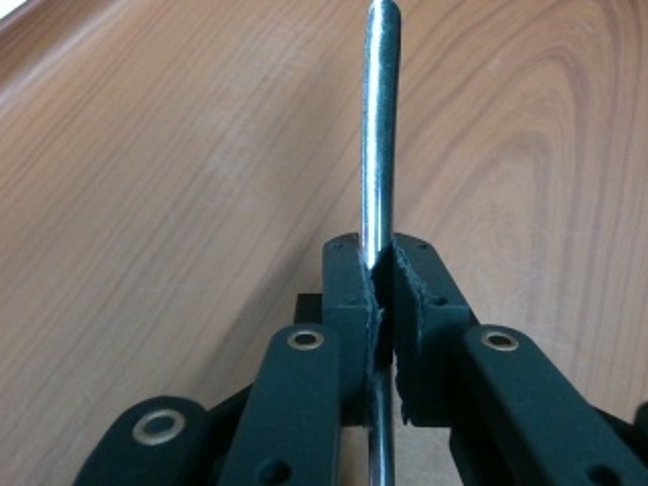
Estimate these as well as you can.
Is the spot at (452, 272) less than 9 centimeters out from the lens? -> No
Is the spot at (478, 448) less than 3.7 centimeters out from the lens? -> No
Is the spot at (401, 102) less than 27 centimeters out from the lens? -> Yes
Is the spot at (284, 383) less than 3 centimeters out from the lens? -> No
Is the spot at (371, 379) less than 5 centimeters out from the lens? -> No
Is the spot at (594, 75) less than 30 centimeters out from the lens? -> Yes
